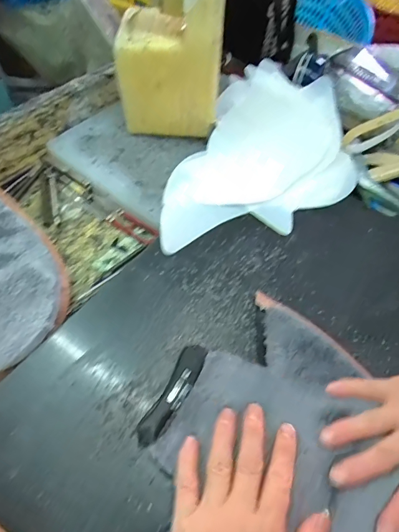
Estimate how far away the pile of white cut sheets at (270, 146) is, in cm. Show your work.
Edge pixels: (168, 179), (357, 179)
True size ≈ 23.3 cm
Size in the image = 357 - 168 = 189 px
Focal length ≈ 390 px
Depth = focal length · true size / size in the image = 390 · 23.3 / 189 = 48.1 cm
